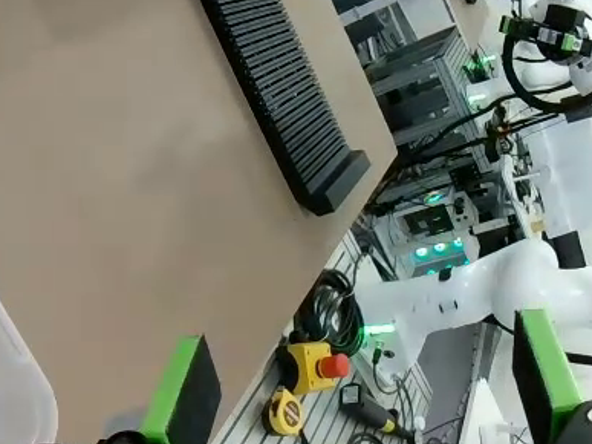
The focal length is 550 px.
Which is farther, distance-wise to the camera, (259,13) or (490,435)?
(490,435)

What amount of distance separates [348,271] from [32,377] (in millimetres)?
848

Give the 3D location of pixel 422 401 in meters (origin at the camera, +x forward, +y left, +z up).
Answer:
(1.259, -0.296, -0.435)

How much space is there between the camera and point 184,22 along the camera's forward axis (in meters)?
0.655

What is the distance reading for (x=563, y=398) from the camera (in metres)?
0.102

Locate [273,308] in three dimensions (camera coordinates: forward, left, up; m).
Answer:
(0.673, 0.029, -0.106)

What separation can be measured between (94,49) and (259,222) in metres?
0.293

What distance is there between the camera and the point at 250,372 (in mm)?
610

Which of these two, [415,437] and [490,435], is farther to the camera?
[490,435]

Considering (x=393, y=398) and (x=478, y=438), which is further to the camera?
(x=478, y=438)

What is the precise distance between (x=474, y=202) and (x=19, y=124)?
2738 mm

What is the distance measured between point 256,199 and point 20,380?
433 millimetres

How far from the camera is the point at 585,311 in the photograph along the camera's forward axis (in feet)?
2.789

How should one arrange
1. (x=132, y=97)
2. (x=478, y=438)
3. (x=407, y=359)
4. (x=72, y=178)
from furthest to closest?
(x=478, y=438) > (x=407, y=359) > (x=132, y=97) > (x=72, y=178)

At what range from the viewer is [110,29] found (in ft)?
1.789

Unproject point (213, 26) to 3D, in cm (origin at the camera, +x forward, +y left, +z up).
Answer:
(70.2, 11.3, 25.7)

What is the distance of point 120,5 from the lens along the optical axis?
56.4 cm

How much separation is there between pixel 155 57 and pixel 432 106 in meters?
2.279

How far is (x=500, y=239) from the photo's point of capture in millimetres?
2977

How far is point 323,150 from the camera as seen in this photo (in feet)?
2.729

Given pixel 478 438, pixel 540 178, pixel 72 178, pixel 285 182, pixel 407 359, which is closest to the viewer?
pixel 72 178

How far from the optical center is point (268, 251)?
696 mm

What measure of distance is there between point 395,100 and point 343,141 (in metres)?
2.024
